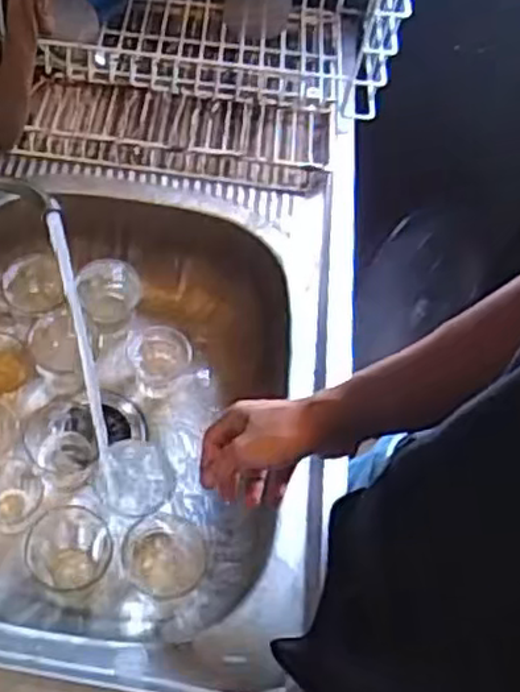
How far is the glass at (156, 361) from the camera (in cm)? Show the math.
Endpoints: (156, 324), (156, 398)
Actual size ≈ 8.3 cm
Size in pixels = 398 - 324 = 74 px
Focal length ≈ 830 px
Depth = focal length · actual size / size in pixels = 830 · 8.3 / 74 = 93.1 cm
